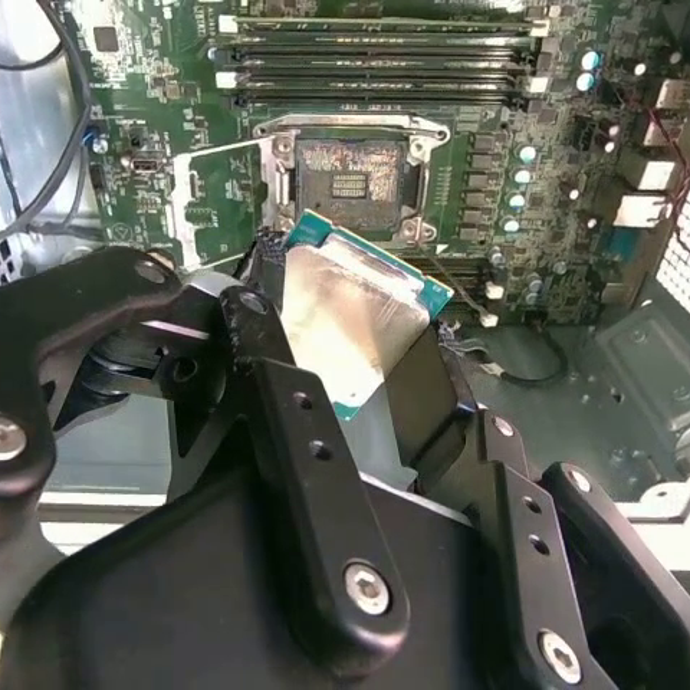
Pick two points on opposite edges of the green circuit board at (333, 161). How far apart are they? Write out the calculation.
Real size ~ 28.2 cm
Opposite edges: (92, 161), (617, 161)
Size in the image = 617 - 92 = 525 px
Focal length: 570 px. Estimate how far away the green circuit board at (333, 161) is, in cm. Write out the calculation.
Depth = focal length * real size / size in the image = 570 * 28.2 / 525 = 30.6 cm
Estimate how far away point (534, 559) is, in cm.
8.0
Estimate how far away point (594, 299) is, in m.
0.350
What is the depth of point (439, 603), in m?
0.073
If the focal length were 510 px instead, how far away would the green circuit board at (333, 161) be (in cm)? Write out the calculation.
Depth = focal length * real size / size in the image = 510 * 28.2 / 525 = 27.4 cm
